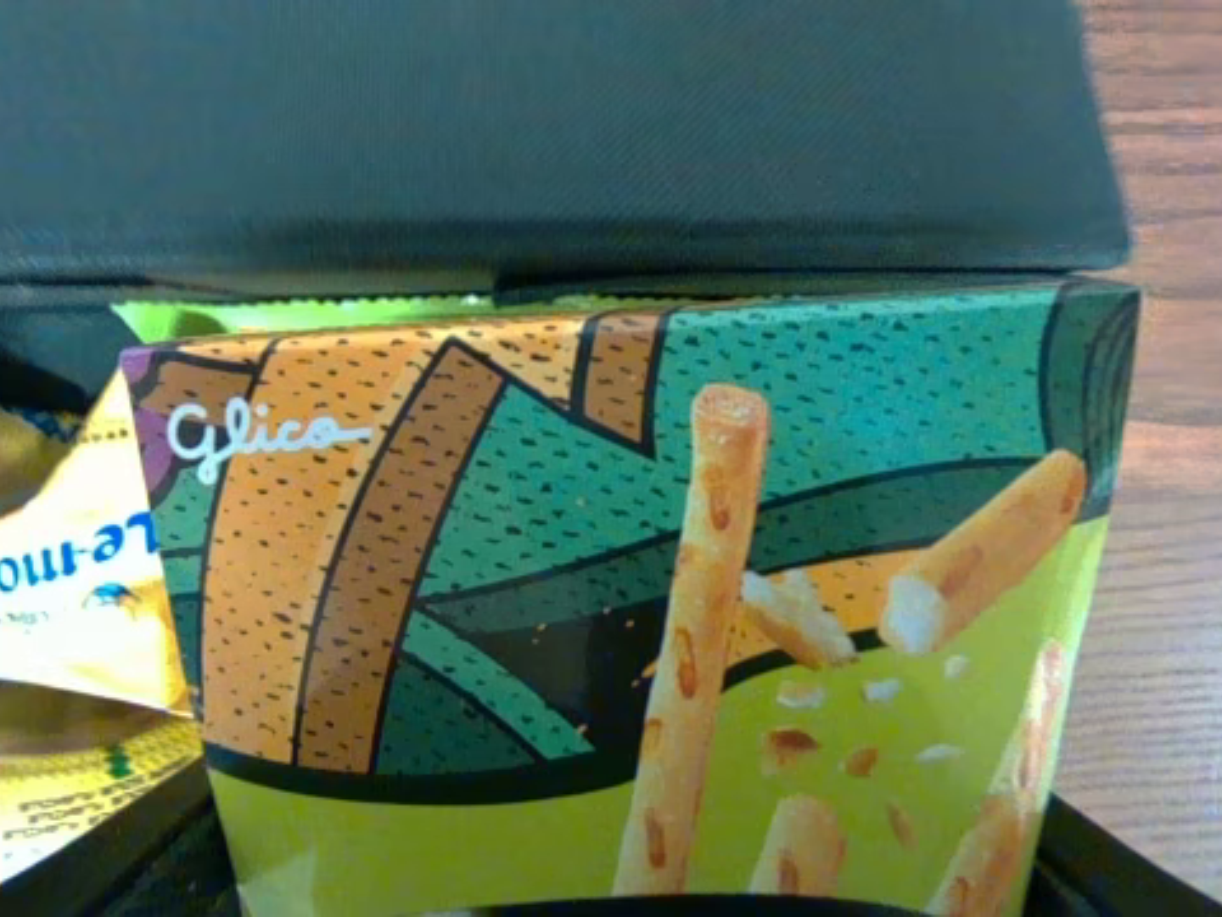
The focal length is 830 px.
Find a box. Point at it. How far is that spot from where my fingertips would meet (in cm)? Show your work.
Where the fingertips would meet: at (591, 752), depth ≈ 9.5 cm
Box: at (518, 564), depth ≈ 6.0 cm
Forward = object depth - fingertip depth = 6.0 - 9.5 = -3.5 cm
Right of the fingertips ≈ -0.5 cm
Down from the fingertips ≈ -2.6 cm
Total distance = sqrt(forward^2 + right^2 + down^2) = sqrt((-3.5)^2 + (-0.5)^2 + (-2.6)^2) = 4.4 cm
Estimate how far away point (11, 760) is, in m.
0.126
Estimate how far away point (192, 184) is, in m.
0.092
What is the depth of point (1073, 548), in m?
0.061
